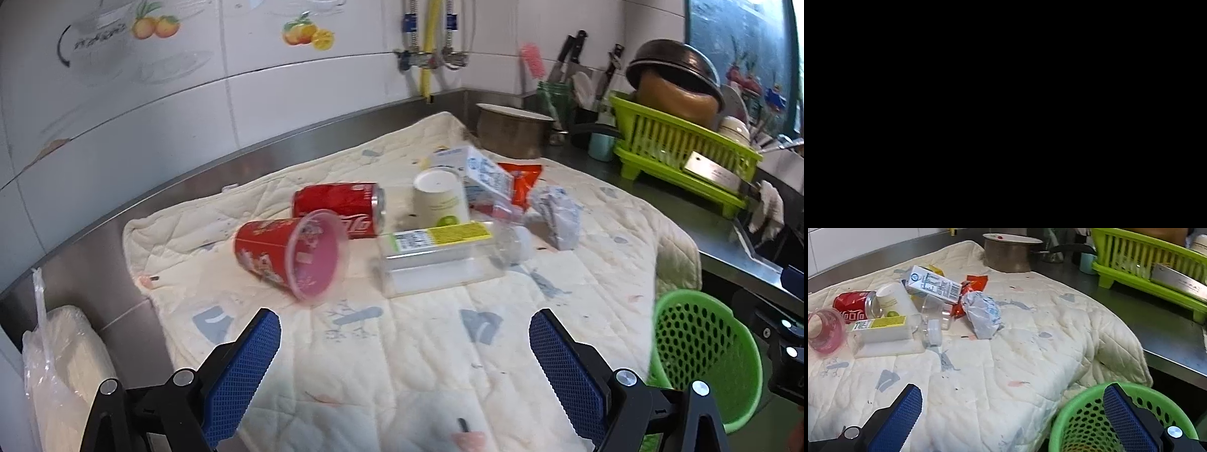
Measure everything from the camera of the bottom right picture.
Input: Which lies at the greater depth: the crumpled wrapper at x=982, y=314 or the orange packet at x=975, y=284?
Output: orange packet
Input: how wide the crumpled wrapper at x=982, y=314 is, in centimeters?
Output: 5.4
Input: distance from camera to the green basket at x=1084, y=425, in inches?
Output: 15.3
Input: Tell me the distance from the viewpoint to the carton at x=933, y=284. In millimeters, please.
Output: 385
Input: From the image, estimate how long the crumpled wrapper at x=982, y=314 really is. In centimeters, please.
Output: 7.9
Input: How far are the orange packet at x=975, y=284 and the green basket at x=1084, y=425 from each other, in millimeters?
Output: 351
